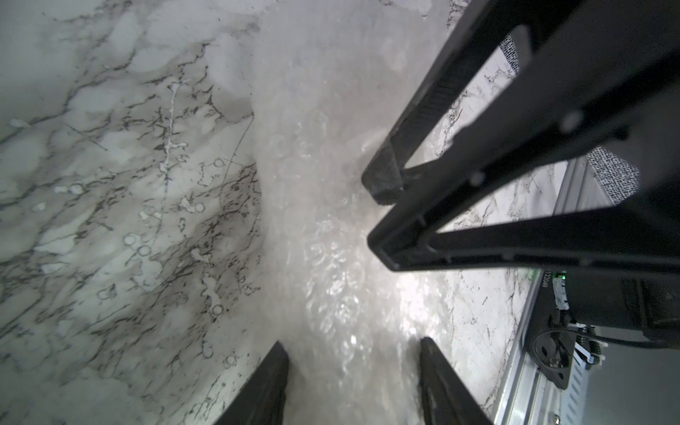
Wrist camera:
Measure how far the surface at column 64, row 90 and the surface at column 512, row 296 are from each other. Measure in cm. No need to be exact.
approximately 37 cm
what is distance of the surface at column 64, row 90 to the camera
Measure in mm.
approximately 112 mm
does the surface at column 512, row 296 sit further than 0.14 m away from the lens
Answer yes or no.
yes
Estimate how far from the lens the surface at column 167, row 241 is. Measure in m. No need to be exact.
approximately 0.12 m
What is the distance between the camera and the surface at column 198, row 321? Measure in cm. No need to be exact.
approximately 12 cm
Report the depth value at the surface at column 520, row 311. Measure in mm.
approximately 258 mm
